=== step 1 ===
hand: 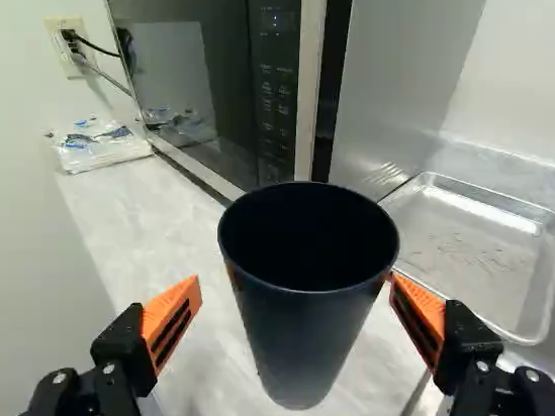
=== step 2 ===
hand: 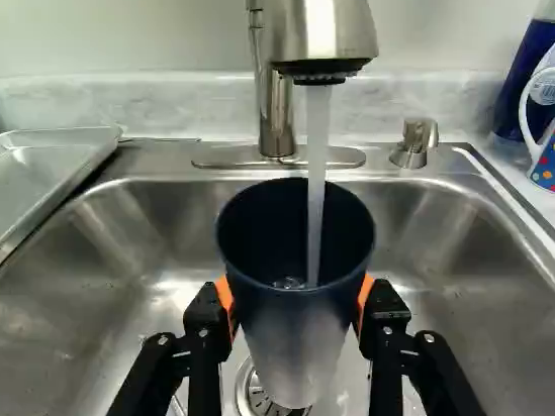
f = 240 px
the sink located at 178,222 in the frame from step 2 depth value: 15.0 in.
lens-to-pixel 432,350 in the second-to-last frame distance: 4.6 in.
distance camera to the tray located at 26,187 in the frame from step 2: 13.9 in.
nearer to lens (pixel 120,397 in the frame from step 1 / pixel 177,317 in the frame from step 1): Pixel 120,397 in the frame from step 1.
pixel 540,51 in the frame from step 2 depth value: 10.9 in.
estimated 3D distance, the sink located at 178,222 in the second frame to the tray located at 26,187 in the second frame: 8.0 in.
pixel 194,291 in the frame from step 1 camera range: 7.0 in.
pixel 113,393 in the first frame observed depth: 3.7 in.
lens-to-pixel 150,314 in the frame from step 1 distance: 5.1 in.
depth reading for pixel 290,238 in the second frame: 6.0 in.
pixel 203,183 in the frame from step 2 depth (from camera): 13.6 in.
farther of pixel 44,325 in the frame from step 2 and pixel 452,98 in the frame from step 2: Pixel 452,98 in the frame from step 2.
